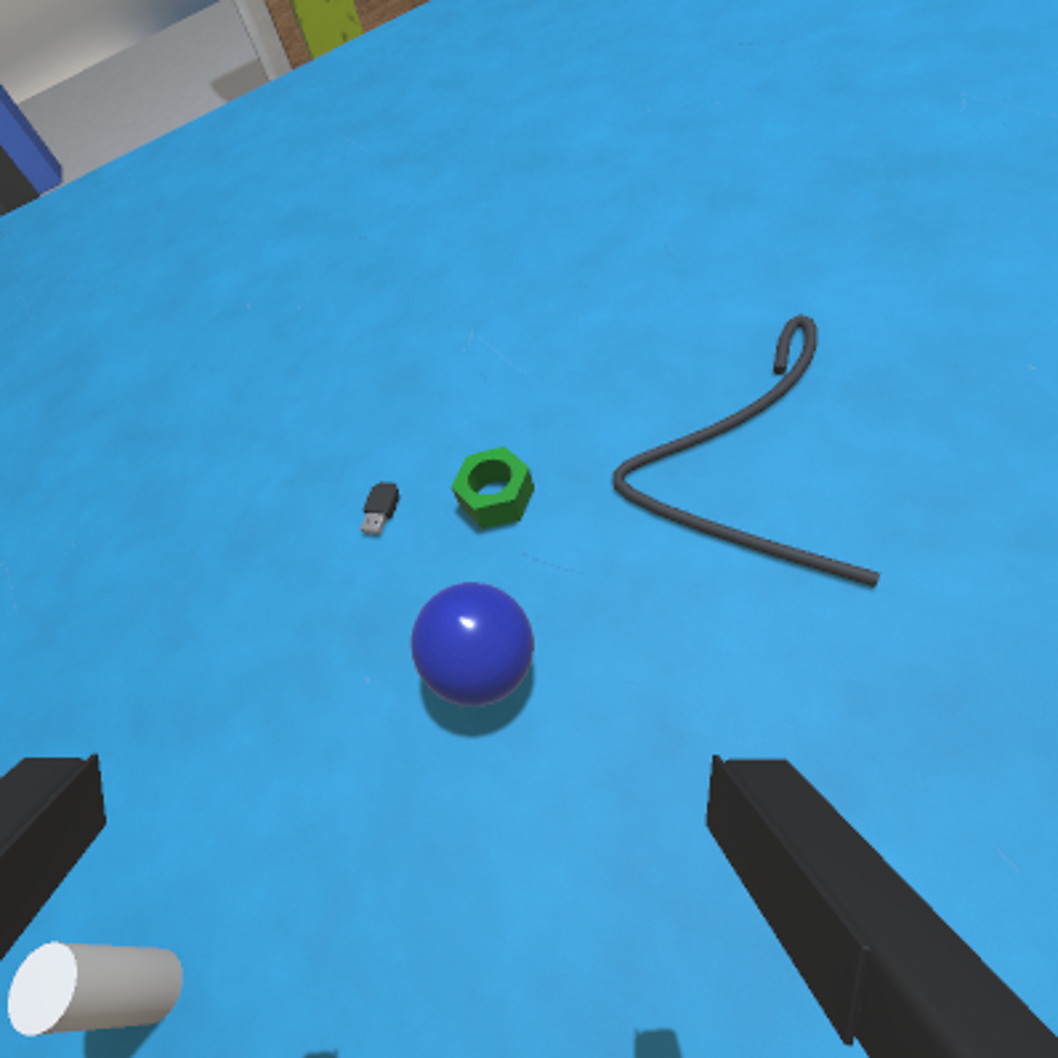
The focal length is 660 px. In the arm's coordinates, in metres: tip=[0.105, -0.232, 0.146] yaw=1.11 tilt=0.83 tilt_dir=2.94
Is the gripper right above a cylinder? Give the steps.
Cylinder: pixel (94, 987)
Spot straight below the gripper: (553, 897)
Gap right in the image ~ -0.165 m
Gap up in the image ~ -0.030 m
Image right, in the arm's axes = (cos(yaw), sin(yaw)) = (cos(1.11), sin(1.11)) = (0.445, 0.896)
Image up, in the arm's axes = (-sin(yaw), cos(yaw)) = (-0.896, 0.445)
Move = gap right * image right + gap up * image up = -0.165 * (0.445, 0.896) + (-0.030) * (-0.896, 0.445) = (-0.047, -0.161) m
New position = tip + move = (0.105, -0.232) + (-0.047, -0.161) = (0.058, -0.393) m
Length of the move = sqrt((-0.047)**2 + (-0.161)**2) = 0.168 m
Lined up (within 0.02 m)? 0.168 >= 0.02, so no
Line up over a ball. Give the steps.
Ball: pixel (471, 644)
Spot straight below the gripper: (553, 897)
Gap right in the image ~ -0.018 m
Gap up in the image ~ 0.090 m
Image right, in the arm's axes = (cos(yaw), sin(yaw)) = (cos(1.11), sin(1.11)) = (0.445, 0.896)
Image up, in the arm's axes = (-sin(yaw), cos(yaw)) = (-0.896, 0.445)
Move = gap right * image right + gap up * image up = -0.018 * (0.445, 0.896) + 0.090 * (-0.896, 0.445) = (-0.089, 0.024) m
New position = tip + move = (0.105, -0.232) + (-0.089, 0.024) = (0.016, -0.208) m
Length of the move = sqrt((-0.089)**2 + 0.024**2) = 0.092 m
Already lined up (within 0.02 m)? 0.092 >= 0.02, so no
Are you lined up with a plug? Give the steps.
Plug: pixel (378, 506)
Spot straight below the gripper: (553, 897)
Gap right in the image ~ -0.082 m
Gap up in the image ~ 0.207 m
Image right, in the arm's axes = (cos(yaw), sin(yaw)) = (cos(1.11), sin(1.11)) = (0.445, 0.896)
Image up, in the arm's axes = (-sin(yaw), cos(yaw)) = (-0.896, 0.445)
Move = gap right * image right + gap up * image up = -0.082 * (0.445, 0.896) + 0.207 * (-0.896, 0.445) = (-0.222, 0.019) m
New position = tip + move = (0.105, -0.232) + (-0.222, 0.019) = (-0.117, -0.213) m
Length of the move = sqrt((-0.222)**2 + 0.019**2) = 0.223 m
Lined up (within 0.02 m)? 0.223 >= 0.02, so no
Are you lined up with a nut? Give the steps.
Nut: pixel (487, 474)
Spot straight below the gripper: (553, 897)
Gap right in the image ~ -0.015 m
Gap up in the image ~ 0.217 m
Image right, in the arm's axes = (cos(yaw), sin(yaw)) = (cos(1.11), sin(1.11)) = (0.445, 0.896)
Image up, in the arm's axes = (-sin(yaw), cos(yaw)) = (-0.896, 0.445)
Move = gap right * image right + gap up * image up = -0.015 * (0.445, 0.896) + 0.217 * (-0.896, 0.445) = (-0.201, 0.083) m
New position = tip + move = (0.105, -0.232) + (-0.201, 0.083) = (-0.096, -0.149) m
Length of the move = sqrt((-0.201)**2 + 0.083**2) = 0.217 m
Lined up (within 0.02 m)? 0.217 >= 0.02, so no
